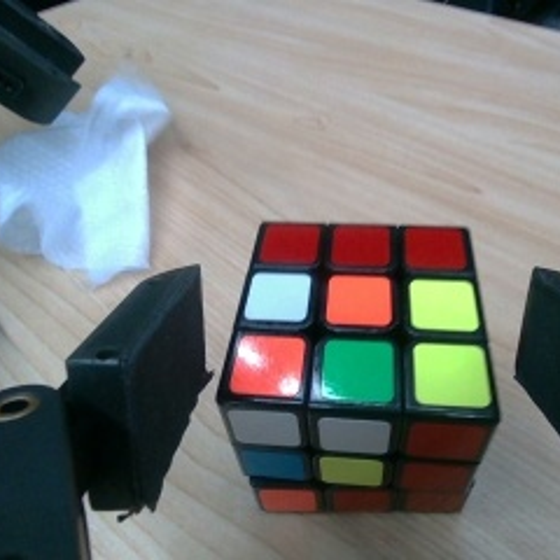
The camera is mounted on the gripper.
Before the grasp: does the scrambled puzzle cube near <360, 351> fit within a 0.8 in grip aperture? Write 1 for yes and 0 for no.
0
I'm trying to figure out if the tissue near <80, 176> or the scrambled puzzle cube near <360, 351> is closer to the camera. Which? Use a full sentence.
Of the tissue near <80, 176> and the scrambled puzzle cube near <360, 351>, the one in front from the camera's view is the scrambled puzzle cube.
